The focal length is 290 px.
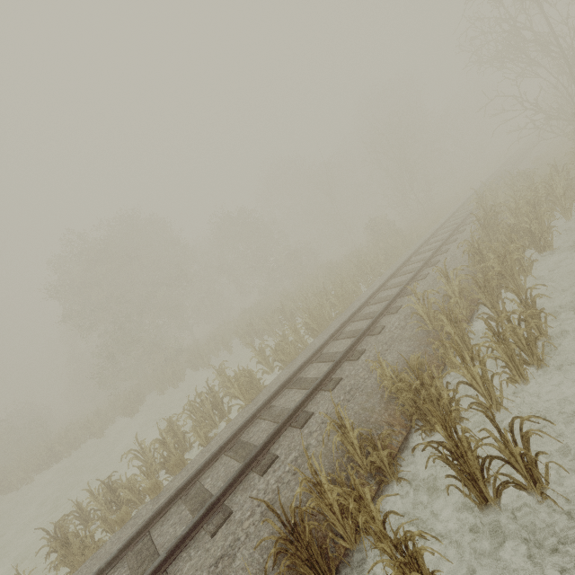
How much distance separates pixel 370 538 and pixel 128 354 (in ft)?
79.6

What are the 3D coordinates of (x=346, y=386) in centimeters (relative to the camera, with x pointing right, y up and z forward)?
(143, -241, 698)

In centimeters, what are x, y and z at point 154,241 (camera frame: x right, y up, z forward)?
(-1397, 488, 3031)

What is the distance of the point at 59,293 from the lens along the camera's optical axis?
2167 centimetres

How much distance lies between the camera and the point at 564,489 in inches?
148

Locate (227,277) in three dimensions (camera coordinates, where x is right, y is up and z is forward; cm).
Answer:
(-663, 115, 3191)

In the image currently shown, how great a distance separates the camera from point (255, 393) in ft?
35.1

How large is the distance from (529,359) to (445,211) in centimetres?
2120

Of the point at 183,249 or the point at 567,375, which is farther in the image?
the point at 183,249

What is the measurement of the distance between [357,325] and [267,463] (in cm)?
569

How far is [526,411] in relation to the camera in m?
4.98

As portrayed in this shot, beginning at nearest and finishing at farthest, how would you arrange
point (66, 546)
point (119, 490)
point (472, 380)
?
1. point (472, 380)
2. point (66, 546)
3. point (119, 490)

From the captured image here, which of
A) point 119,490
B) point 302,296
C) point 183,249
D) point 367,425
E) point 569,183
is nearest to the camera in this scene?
point 367,425

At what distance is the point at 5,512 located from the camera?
58.4 feet

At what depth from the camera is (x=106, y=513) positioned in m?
8.24

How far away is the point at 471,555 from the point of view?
12.1 feet

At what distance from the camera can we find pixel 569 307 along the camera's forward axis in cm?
657

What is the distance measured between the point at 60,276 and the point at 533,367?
1193 inches

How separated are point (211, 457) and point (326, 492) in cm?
401

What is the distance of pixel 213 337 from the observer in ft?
80.2

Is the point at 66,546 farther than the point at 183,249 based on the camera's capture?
No

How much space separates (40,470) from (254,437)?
73.1 feet

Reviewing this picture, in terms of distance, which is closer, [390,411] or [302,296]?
[390,411]
